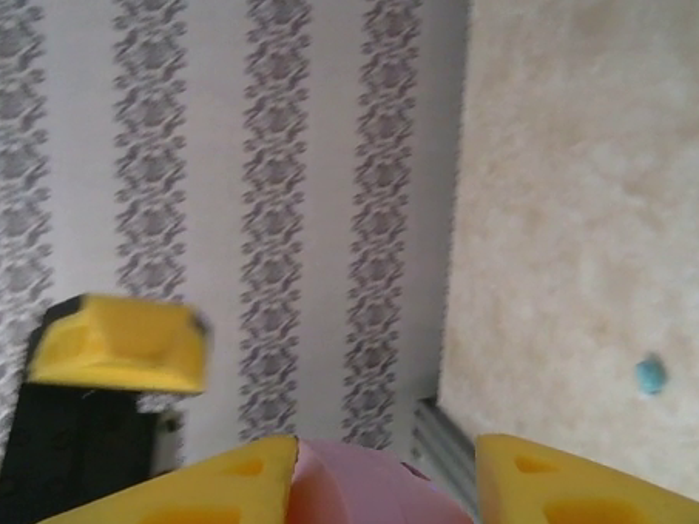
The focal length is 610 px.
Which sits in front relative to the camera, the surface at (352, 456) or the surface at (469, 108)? the surface at (352, 456)
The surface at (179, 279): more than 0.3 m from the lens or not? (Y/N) Y
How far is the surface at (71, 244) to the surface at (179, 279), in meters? approx. 0.118 m
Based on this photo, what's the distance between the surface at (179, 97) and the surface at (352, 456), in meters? approx. 0.635 m
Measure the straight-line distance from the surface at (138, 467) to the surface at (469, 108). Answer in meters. approx. 0.539 m
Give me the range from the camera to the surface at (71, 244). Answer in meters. approx. 0.667 m
